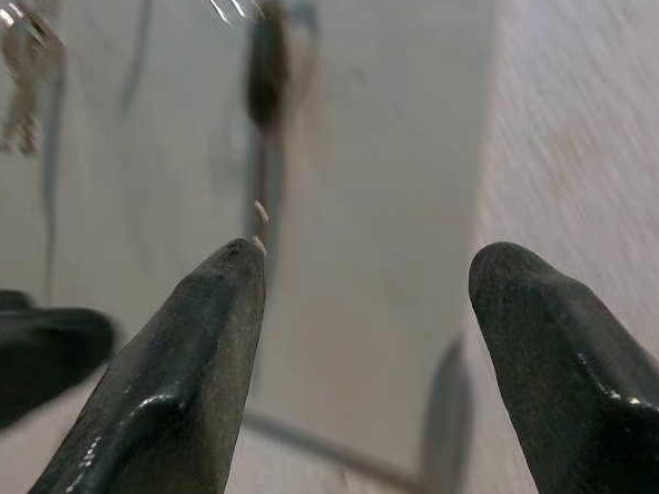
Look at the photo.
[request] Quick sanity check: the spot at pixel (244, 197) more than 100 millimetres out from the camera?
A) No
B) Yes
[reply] B
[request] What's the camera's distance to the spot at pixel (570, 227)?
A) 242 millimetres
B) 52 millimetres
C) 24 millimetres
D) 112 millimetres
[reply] D
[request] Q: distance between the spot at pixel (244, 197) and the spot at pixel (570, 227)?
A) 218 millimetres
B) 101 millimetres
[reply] B
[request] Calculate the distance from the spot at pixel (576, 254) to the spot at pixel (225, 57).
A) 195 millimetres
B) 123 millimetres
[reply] B
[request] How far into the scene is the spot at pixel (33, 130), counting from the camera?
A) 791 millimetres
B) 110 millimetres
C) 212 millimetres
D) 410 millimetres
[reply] C
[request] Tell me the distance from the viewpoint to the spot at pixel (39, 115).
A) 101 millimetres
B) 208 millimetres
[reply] B
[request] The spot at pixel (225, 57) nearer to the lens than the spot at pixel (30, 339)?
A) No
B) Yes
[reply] A
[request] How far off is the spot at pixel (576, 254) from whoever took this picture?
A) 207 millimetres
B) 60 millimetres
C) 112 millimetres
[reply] C
